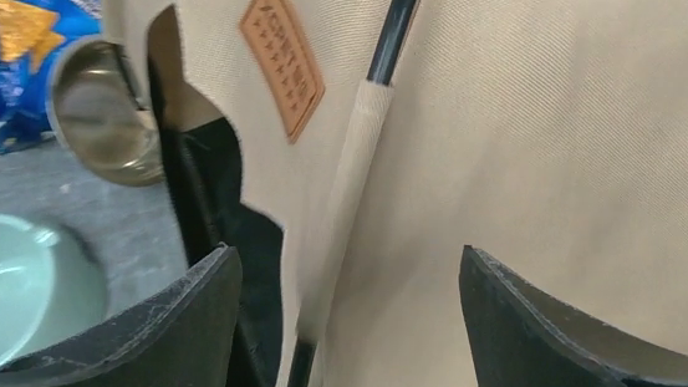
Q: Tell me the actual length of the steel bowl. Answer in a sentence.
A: Measured along its longest side, the steel bowl is about 0.125 m.
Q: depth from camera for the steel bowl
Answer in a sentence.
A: Measured from the camera, the steel bowl is 0.462 m away.
